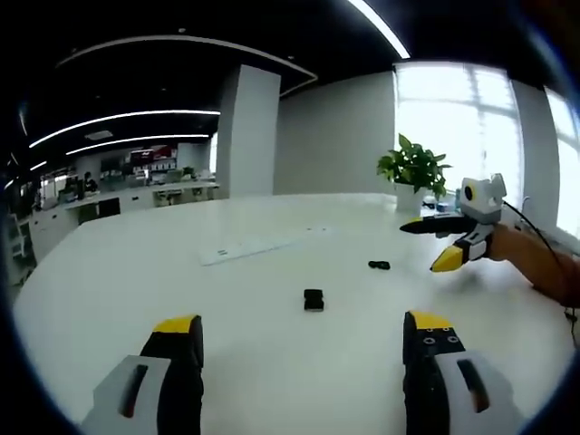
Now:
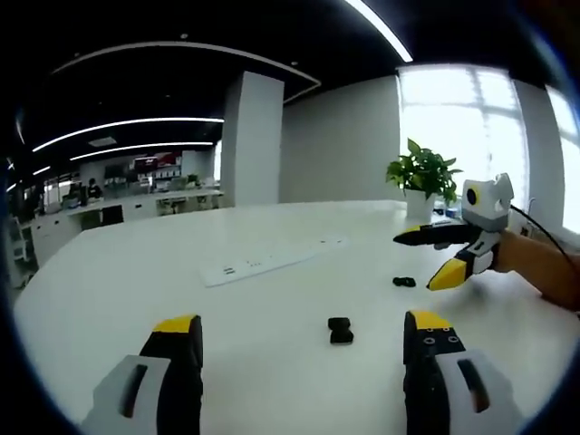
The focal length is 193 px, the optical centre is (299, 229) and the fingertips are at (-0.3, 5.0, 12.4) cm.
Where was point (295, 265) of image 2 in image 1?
[285, 247]
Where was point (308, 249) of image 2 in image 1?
[299, 236]
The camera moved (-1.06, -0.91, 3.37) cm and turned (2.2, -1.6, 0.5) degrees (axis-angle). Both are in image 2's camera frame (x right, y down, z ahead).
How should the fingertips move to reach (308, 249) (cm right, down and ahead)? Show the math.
Match in image 1: (299, 236)
Lens distortion: small
Corrected for the turn = (299, 236) rotated by (-2.2, 1.6, -0.5) degrees = (304, 243)
Shift in y = 243 - 249 = -6 px, too small to triangulate
Estimated depth: about 35.9 cm
Right of the camera = (x - centre x) * depth / focal length = (308 - 299) * 35.9 / 193 = 1.7 cm
Down from the camera = (y - centre y) * depth / focal length = (249 - 229) * 35.9 / 193 = 3.7 cm
From the fingertips = (right, down, depth) - fingertips = (1.7, 3.7, 35.9) - (-0.3, 5.0, 12.4) = (2.0, -1.3, 23.5) cm
Between the fingers? no
